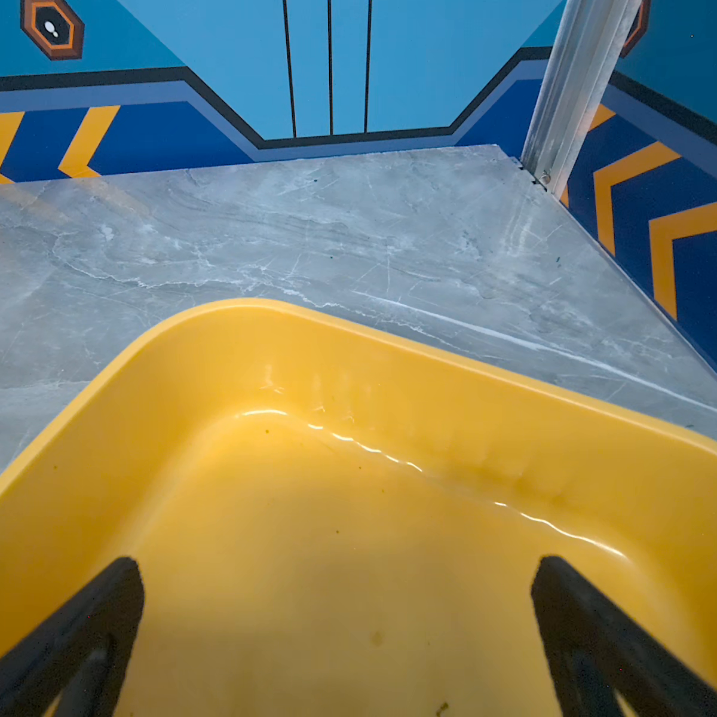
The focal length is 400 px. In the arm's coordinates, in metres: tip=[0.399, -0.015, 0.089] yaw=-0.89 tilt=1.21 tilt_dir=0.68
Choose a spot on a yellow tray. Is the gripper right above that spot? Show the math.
Yellow tray: pixel (335, 484)
Where the gripper would land: (335, 639)
Offset right in the image ≈ 0.000 m
Offset up in the image ≈ 0.058 m
Image right, in the arm's axes = (cos(yaw), sin(yaw)) = (cos(-0.89), sin(-0.89)) = (0.629, -0.777)
Image up, in the arm's axes = (-sin(yaw), cos(yaw)) = (0.777, 0.629)
Move = offset right × image right + offset up × image up = 0.000 × (0.629, -0.777) + 0.058 × (0.777, 0.629) = (0.045, 0.036) m
Target = tip + move = (0.399, -0.015) + (0.045, 0.036) = (0.444, 0.021) m
Length of the move = √(0.045² + 0.036²) = 0.058 m
Lined up (within 0.02 m)? 0.058 ≥ 0.02, so no
